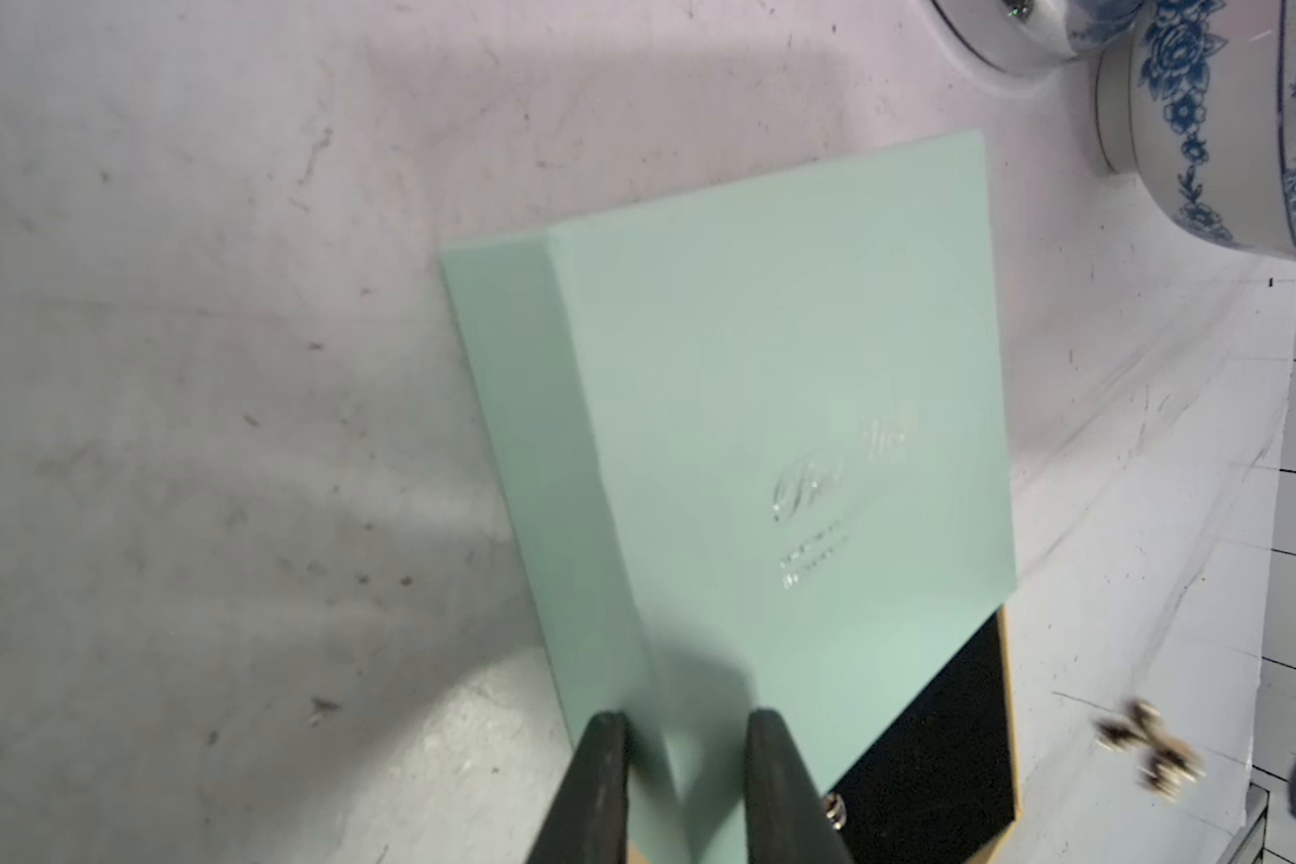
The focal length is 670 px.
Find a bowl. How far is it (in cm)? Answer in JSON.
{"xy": [1227, 85], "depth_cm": 18.5}
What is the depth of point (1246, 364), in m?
0.400
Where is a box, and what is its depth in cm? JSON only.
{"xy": [732, 349], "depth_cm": 8.7}
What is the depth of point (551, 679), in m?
0.113
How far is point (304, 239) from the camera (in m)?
0.086
